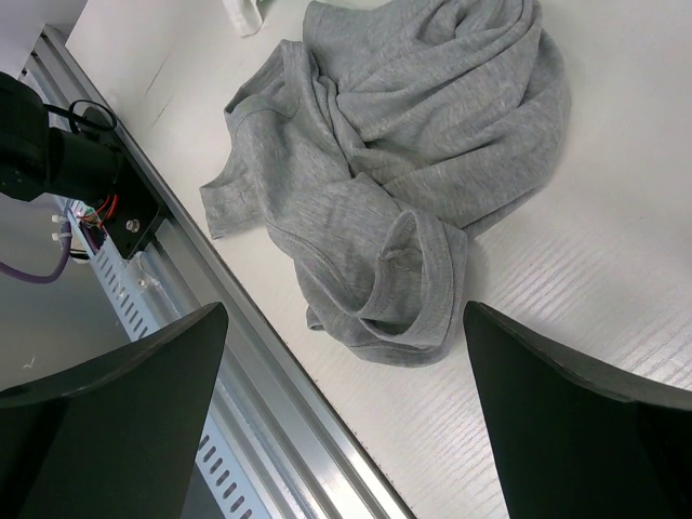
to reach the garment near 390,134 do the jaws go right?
Yes.
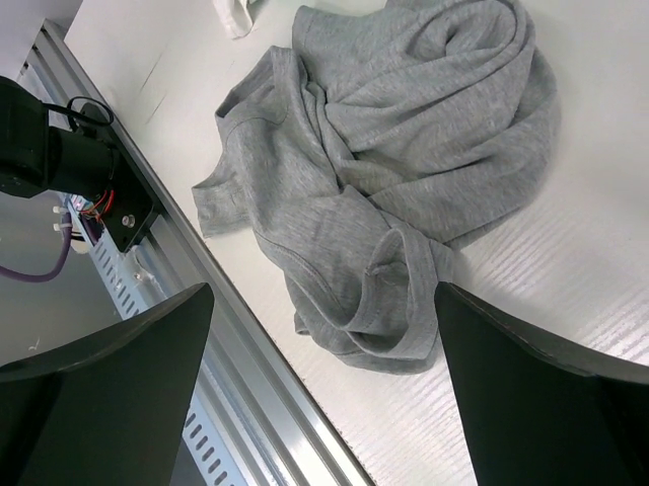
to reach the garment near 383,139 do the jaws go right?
Yes.
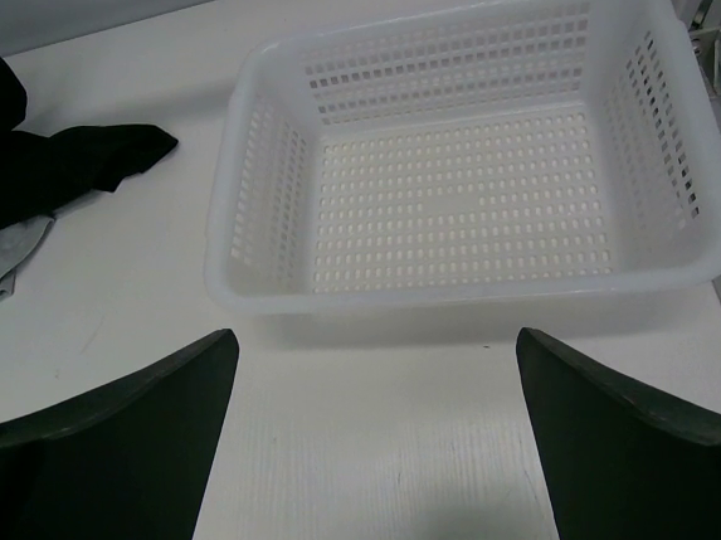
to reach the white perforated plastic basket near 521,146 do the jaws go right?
Yes.
